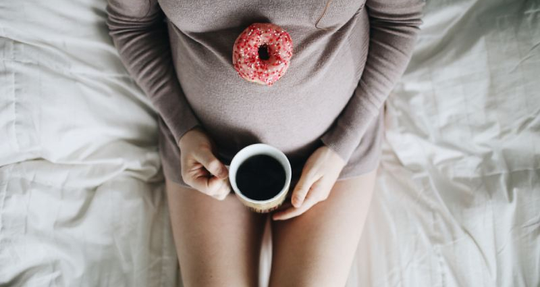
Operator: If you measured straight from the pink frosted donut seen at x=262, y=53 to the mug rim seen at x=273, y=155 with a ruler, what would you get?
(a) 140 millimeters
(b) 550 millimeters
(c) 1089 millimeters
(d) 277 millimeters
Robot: (a)
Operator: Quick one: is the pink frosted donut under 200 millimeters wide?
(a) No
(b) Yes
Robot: (b)
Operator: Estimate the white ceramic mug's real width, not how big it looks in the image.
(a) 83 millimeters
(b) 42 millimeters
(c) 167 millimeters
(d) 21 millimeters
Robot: (a)
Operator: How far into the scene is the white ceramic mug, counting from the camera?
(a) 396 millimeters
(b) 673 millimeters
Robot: (b)
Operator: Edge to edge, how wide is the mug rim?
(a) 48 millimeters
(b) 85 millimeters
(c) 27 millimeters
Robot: (b)
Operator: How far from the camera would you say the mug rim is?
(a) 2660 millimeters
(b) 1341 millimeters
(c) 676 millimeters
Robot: (c)
